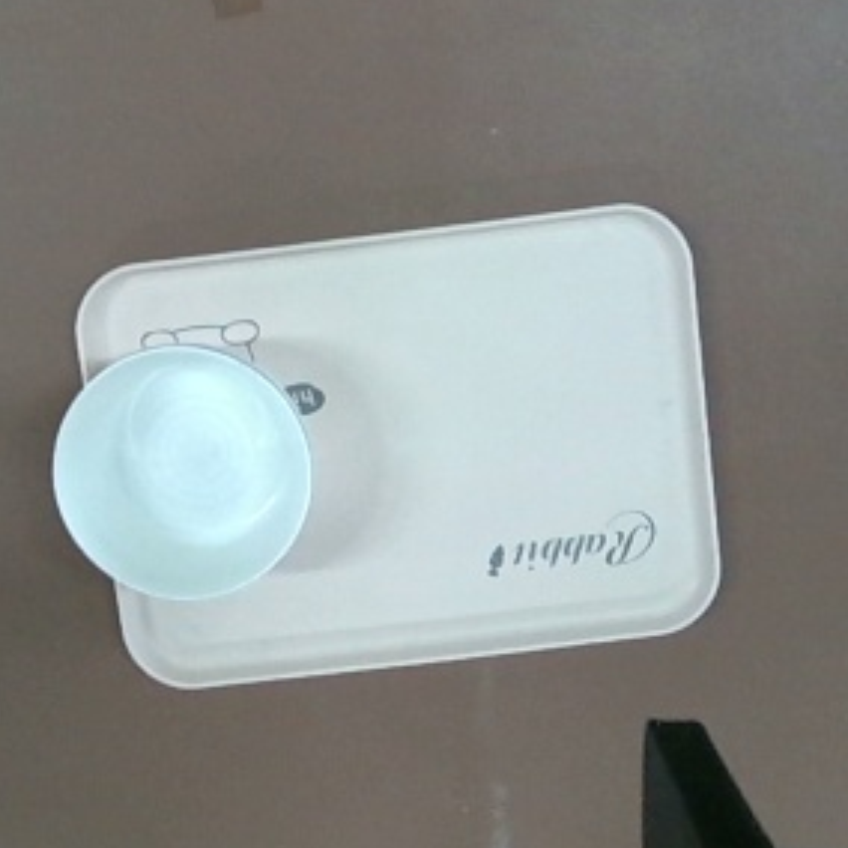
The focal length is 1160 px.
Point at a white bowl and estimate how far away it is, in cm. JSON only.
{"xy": [180, 452], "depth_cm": 57.2}
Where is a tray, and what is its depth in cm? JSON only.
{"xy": [494, 377], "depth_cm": 58.0}
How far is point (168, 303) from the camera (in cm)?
57.8
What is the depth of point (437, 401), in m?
0.58
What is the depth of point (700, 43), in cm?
56.1
